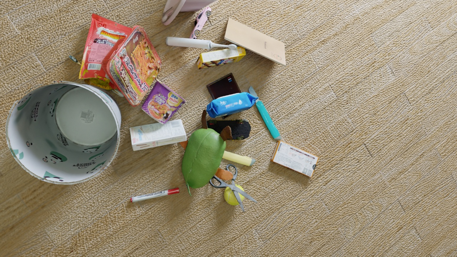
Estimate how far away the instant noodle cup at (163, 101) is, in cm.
96.7
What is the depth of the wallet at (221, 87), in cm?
105.6
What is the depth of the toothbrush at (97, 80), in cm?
96.4
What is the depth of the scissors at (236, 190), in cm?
100.1
